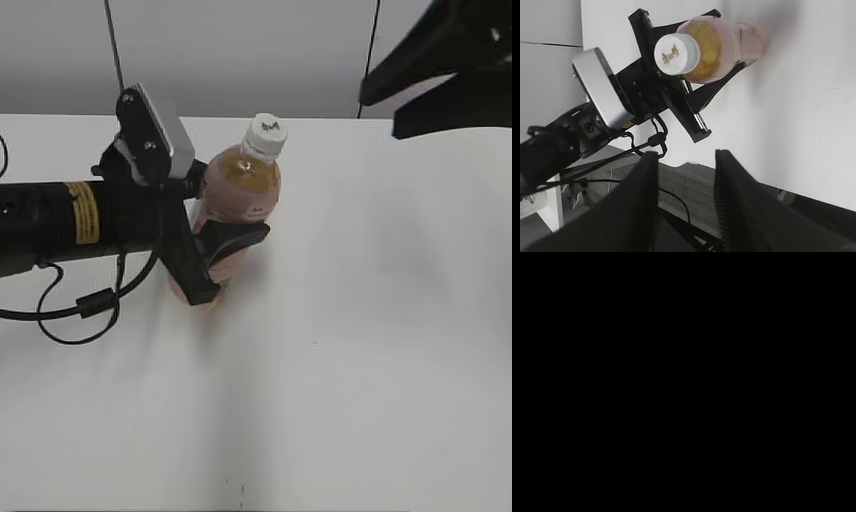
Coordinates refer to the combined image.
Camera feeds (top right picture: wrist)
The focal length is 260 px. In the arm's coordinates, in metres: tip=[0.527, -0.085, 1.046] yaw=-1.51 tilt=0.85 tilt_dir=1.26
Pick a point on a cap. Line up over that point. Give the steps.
Cap: pixel (673, 54)
Going straight down, the gripper lands at: (850, 113)
Error right in the image ≈ -0.068 m
Error up in the image ≈ 0.061 m
Image right, in the arm's axes = (cos(yaw), sin(yaw)) = (cos(-1.51), sin(-1.51)) = (0.061, -0.998)
Image up, in the arm's axes = (-sin(yaw), cos(yaw)) = (0.998, 0.061)
Move = error right × image right + error up × image up = -0.068 × (0.061, -0.998) + 0.061 × (0.998, 0.061) = (0.057, 0.072) m
New position = tip + move = (0.527, -0.085) + (0.057, 0.072) = (0.584, -0.013) m
Length of the move = √(0.057² + 0.072²) = 0.092 m
Lined up before moving (within 0.02 m)? 0.092 ≥ 0.02, so no
